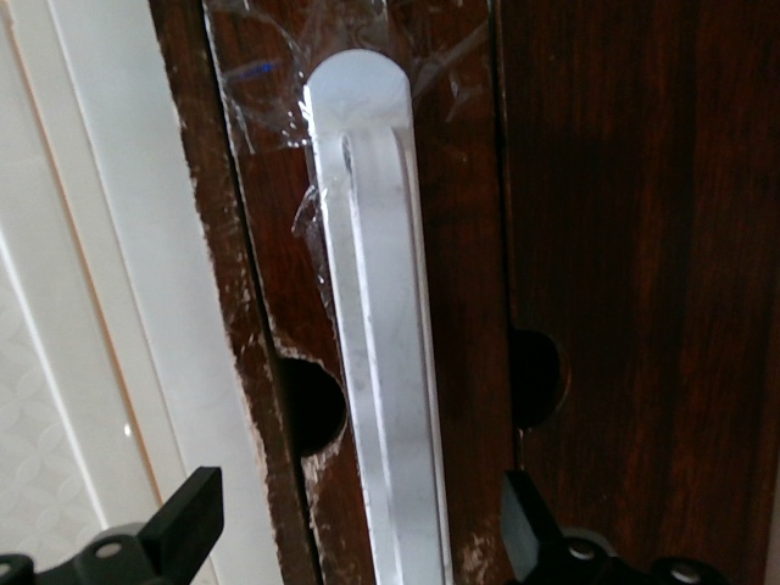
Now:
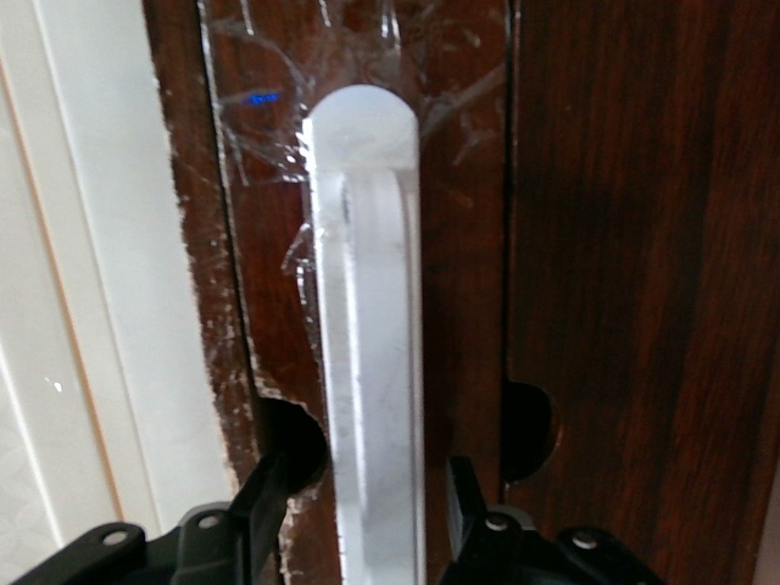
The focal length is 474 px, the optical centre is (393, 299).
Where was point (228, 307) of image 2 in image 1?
[243, 271]
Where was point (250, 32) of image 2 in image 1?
[247, 7]
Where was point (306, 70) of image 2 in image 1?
[301, 39]
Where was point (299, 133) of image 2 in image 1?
[299, 100]
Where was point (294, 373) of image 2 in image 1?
[309, 331]
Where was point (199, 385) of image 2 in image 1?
[220, 350]
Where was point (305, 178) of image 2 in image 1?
[307, 142]
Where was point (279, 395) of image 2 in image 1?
[297, 354]
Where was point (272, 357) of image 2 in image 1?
[288, 317]
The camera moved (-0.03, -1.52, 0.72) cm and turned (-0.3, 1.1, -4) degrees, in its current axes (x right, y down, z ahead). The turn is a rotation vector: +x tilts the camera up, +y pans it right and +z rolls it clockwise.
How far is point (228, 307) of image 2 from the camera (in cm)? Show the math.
Match in image 1: (243, 271)
Lens distortion: small
With the camera's turn undone = (243, 271) rotated by (0.3, -1.1, 4) degrees = (235, 258)
Parallax in y = 258 - 307 = -49 px
Pixels from centre = 258 - 299 = -41 px
Depth = (focal length * move down - pixels from centre * move ahead) / parallax = (474 * (-1.52) - (-41) * 0.72) / (-49) = (-720.48 - (-29.52)) / (-49) = -690.96 / (-49) = 14.1 cm
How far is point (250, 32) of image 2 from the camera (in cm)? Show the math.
Match in image 1: (247, 7)
Lens distortion: small
With the camera's turn undone = (247, 7) rotated by (0.3, -1.1, 4) degrees = (258, -8)
Parallax in y = -8 - 32 = -40 px
Pixels from centre = -8 - 299 = -307 px
Depth = (focal length * move down - pixels from centre * move ahead) / parallax = (474 * (-1.52) - (-307) * 0.72) / (-40) = (-720.48 - (-221.04)) / (-40) = -499.44 / (-40) = 12.5 cm
